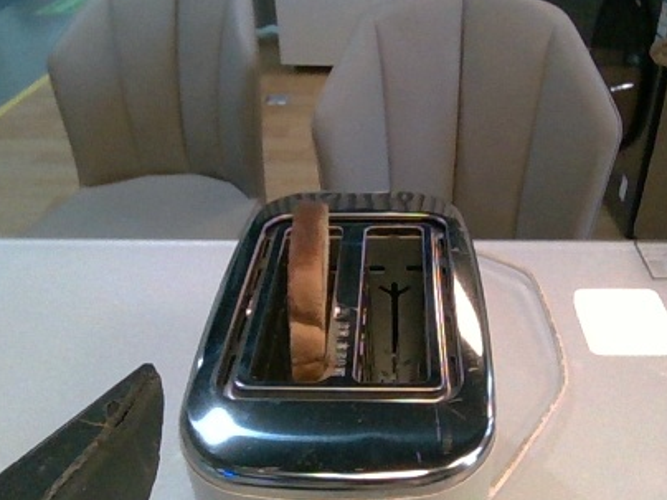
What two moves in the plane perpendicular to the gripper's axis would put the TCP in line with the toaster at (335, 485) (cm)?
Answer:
2.6 left and 15.2 down
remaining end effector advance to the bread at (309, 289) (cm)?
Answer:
20.1
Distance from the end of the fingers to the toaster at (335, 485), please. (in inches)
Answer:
7.4
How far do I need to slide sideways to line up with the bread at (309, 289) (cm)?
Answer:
4.3 left
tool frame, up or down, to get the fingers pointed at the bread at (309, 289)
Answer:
down
